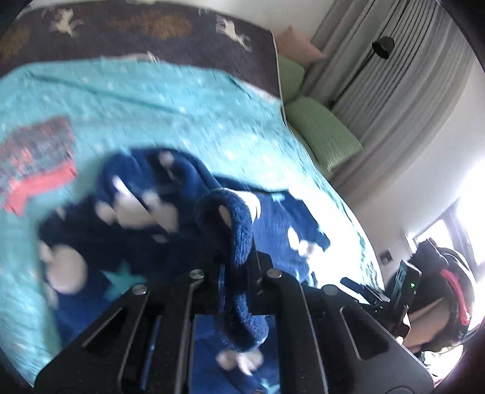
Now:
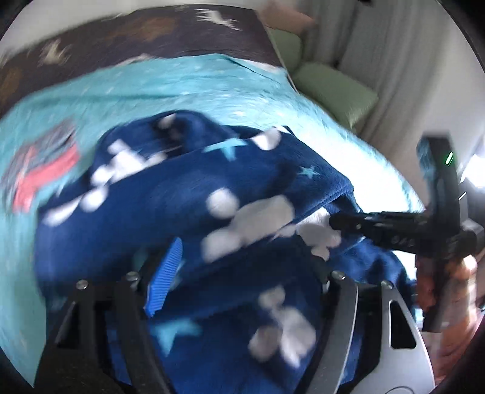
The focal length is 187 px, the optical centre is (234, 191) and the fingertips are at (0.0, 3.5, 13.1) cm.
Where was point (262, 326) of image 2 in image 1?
[225, 348]
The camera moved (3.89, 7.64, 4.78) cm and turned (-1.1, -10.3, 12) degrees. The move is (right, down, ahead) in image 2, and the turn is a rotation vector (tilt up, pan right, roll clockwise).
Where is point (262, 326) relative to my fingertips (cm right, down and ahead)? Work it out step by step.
Match in image 1: (225, 348)
Lens distortion: too large to triangulate
Depth ≈ 12.4 cm
Right of the camera ≈ 2.4 cm
Down from the camera ≈ 11.2 cm
Offset = (right, down, depth) − fingertips = (2.4, 11.2, 12.4) − (0.0, 3.5, 13.1) = (2.4, 7.7, -0.7) cm
Is that point where the fingertips would close? no
